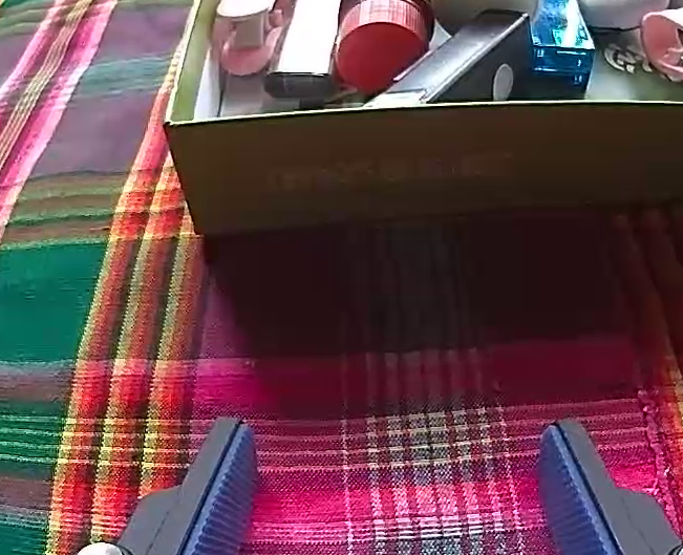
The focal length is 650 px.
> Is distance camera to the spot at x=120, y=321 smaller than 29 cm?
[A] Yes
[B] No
[A] Yes
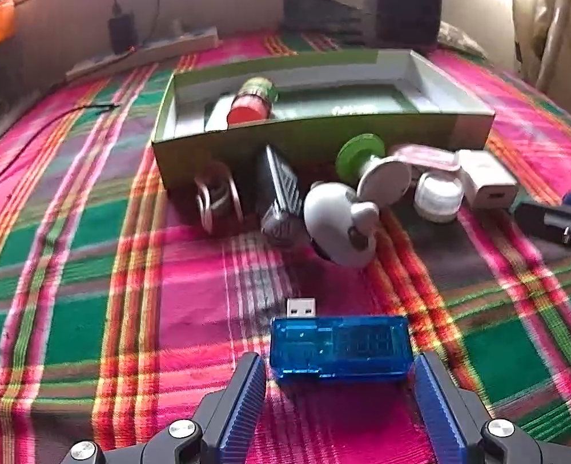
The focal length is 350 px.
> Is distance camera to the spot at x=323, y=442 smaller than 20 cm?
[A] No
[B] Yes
[B] Yes
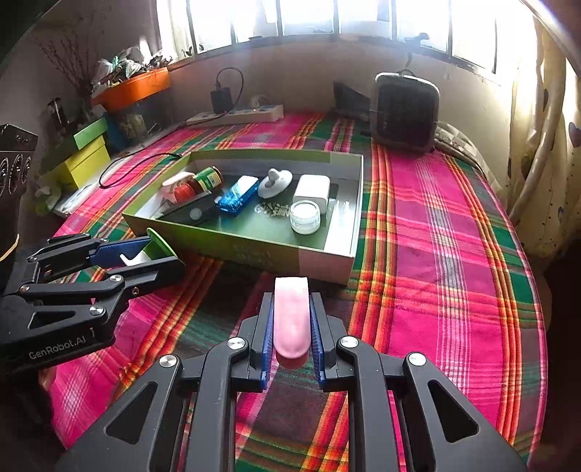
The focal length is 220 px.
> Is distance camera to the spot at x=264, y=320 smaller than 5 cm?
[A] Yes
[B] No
[B] No
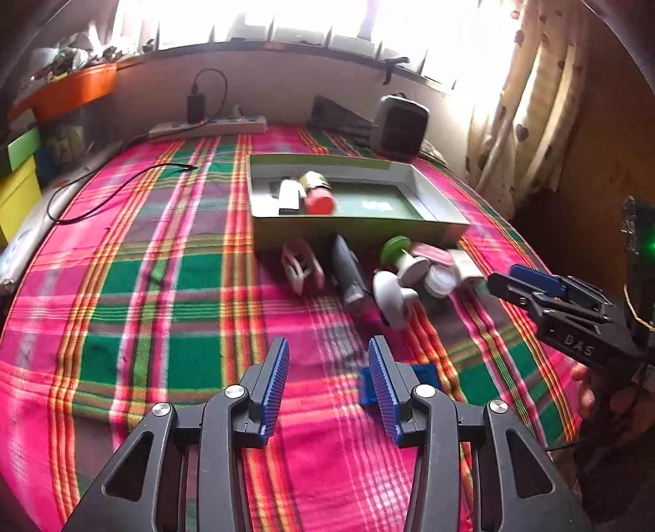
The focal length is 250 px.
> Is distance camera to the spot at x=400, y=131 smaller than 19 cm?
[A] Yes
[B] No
[B] No
